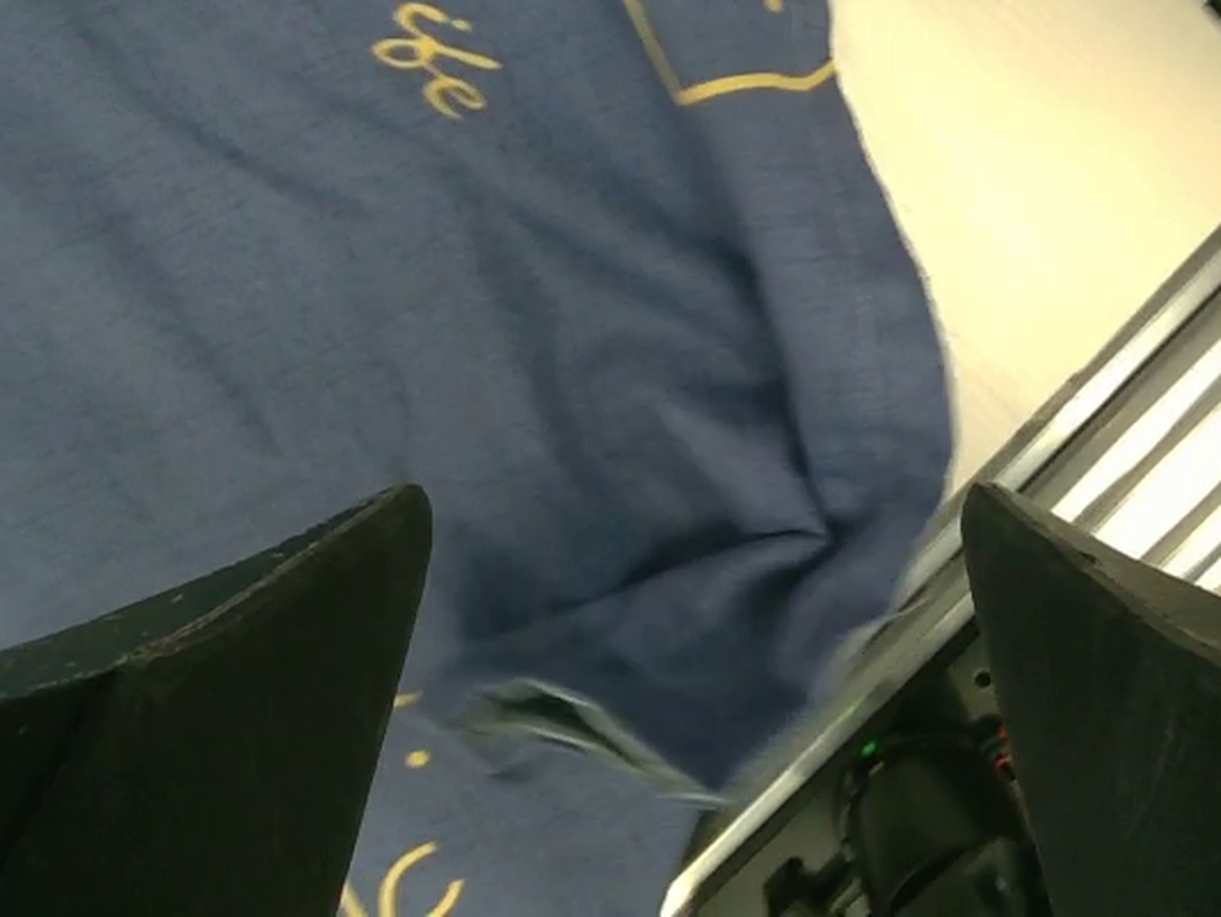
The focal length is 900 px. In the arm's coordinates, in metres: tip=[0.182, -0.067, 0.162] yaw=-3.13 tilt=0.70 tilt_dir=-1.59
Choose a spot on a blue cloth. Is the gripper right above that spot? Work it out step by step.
Blue cloth: at (424, 152)
Spot straight below the gripper: (684, 358)
Offset right in the picture ≈ -0.080 m
Offset up in the picture ≈ 0.065 m
Picture right, in the arm's axes = (cos(yaw), sin(yaw)) = (cos(-3.13), sin(-3.13)) = (-1.000, -0.012)
Picture up, in the arm's axes = (-sin(yaw), cos(yaw)) = (0.012, -1.000)
Move = offset right × picture right + offset up × picture up = -0.080 × (-1.000, -0.012) + 0.065 × (0.012, -1.000) = (0.081, -0.064) m
Target = tip + move = (0.182, -0.067) + (0.081, -0.064) = (0.263, -0.131) m
Length of the move = √(0.081² + (-0.064)²) = 0.103 m
Lined up (within 0.02 m)? 0.103 ≥ 0.02, so no
